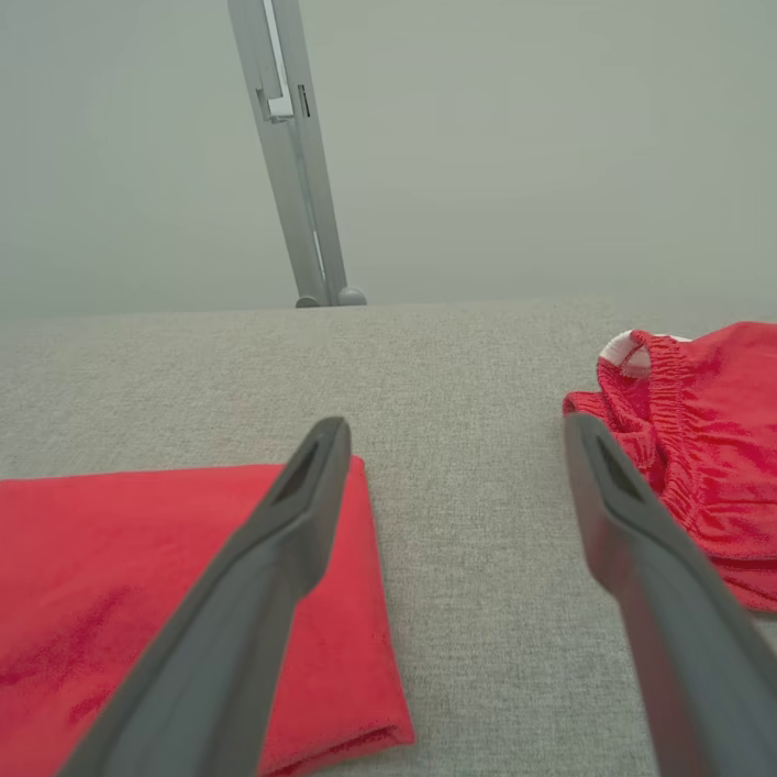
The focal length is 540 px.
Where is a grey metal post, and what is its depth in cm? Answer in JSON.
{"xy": [279, 81], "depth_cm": 59.6}
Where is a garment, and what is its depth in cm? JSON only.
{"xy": [1, 596], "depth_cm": 19.2}
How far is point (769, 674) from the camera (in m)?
0.06
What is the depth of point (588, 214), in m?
0.66
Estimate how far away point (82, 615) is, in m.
0.18
